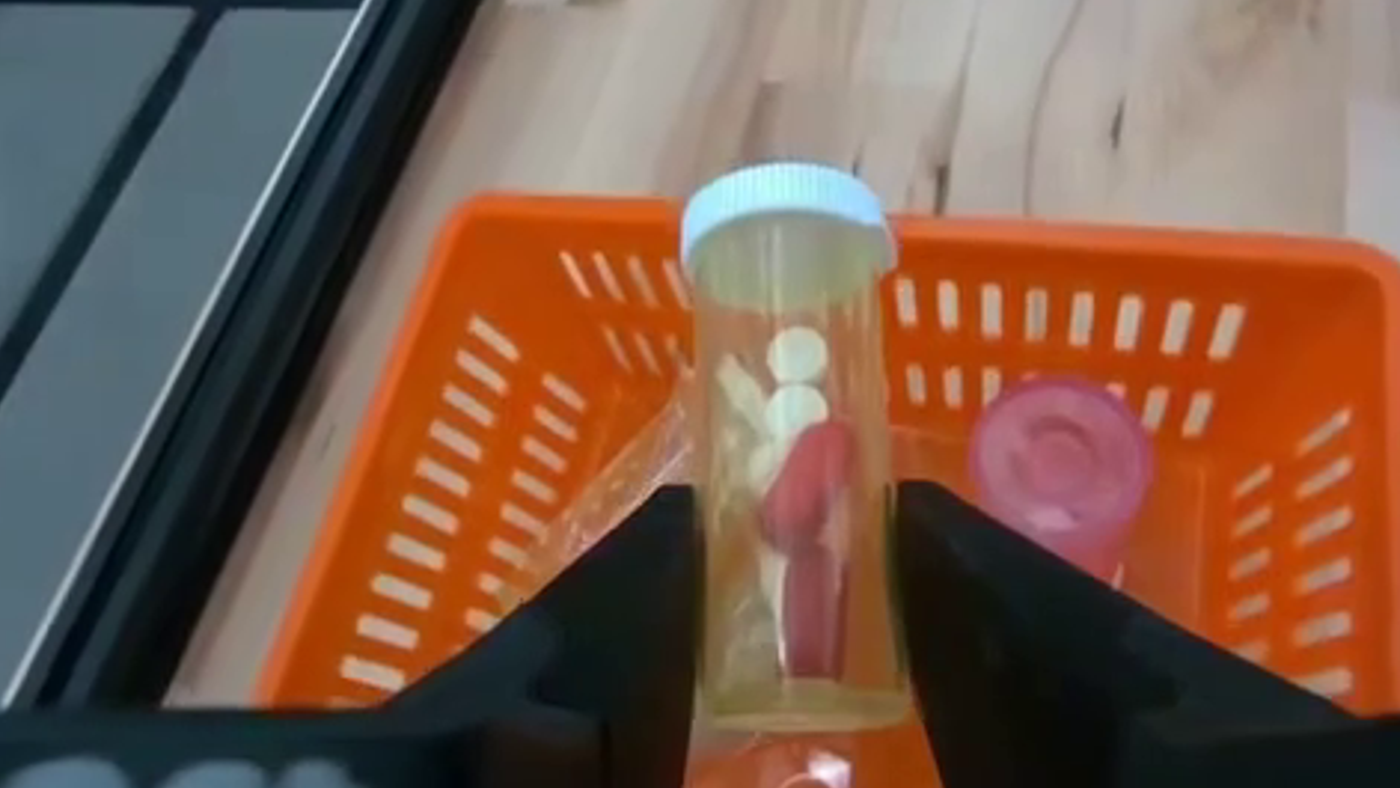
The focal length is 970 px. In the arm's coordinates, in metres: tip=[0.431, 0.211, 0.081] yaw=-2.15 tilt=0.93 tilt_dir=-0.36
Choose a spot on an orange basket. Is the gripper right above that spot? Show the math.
Orange basket: at (1249, 289)
Where the gripper would land: (809, 528)
Error right in the picture ≈ 0.061 m
Error up in the picture ≈ 0.037 m
Picture right, in the arm's axes = (cos(yaw), sin(yaw)) = (cos(-2.15), sin(-2.15)) = (-0.547, -0.837)
Picture up, in the arm's axes = (-sin(yaw), cos(yaw)) = (0.837, -0.547)
Move = error right × picture right + error up × picture up = 0.061 × (-0.547, -0.837) + 0.037 × (0.837, -0.547) = (-0.002, -0.071) m
New position = tip + move = (0.431, 0.211) + (-0.002, -0.071) = (0.429, 0.140) m
Distance to move = √((-0.002)² + (-0.071)²) = 0.071 m
Lined up (within 0.02 m)? 0.071 ≥ 0.02, so no
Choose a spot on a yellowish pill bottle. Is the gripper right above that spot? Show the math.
Yellowish pill bottle: at (792, 411)
Where the gripper would land: (809, 528)
Error right in the picture ≈ 0.002 m
Error up in the picture ≈ 0.006 m
Picture right, in the arm's axes = (cos(yaw), sin(yaw)) = (cos(-2.15), sin(-2.15)) = (-0.547, -0.837)
Picture up, in the arm's axes = (-sin(yaw), cos(yaw)) = (0.837, -0.547)
Move = error right × picture right + error up × picture up = 0.002 × (-0.547, -0.837) + 0.006 × (0.837, -0.547) = (0.004, -0.005) m
New position = tip + move = (0.431, 0.211) + (0.004, -0.005) = (0.435, 0.206) m
Distance to move = √(0.004² + (-0.005)²) = 0.006 m
Lined up (within 0.02 m)? 0.006 < 0.02, so yes
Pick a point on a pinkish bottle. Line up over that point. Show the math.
Pinkish bottle: at (1065, 453)
Where the gripper would land: (809, 528)
Error right in the picture ≈ 0.031 m
Error up in the picture ≈ 0.012 m
Picture right, in the arm's axes = (cos(yaw), sin(yaw)) = (cos(-2.15), sin(-2.15)) = (-0.547, -0.837)
Picture up, in the arm's axes = (-sin(yaw), cos(yaw)) = (0.837, -0.547)
Move = error right × picture right + error up × picture up = 0.031 × (-0.547, -0.837) + 0.012 × (0.837, -0.547) = (-0.007, -0.033) m
New position = tip + move = (0.431, 0.211) + (-0.007, -0.033) = (0.424, 0.178) m
Distance to move = √((-0.007)² + (-0.033)²) = 0.034 m
Lined up to begin with (within 0.02 m)? 0.034 ≥ 0.02, so no
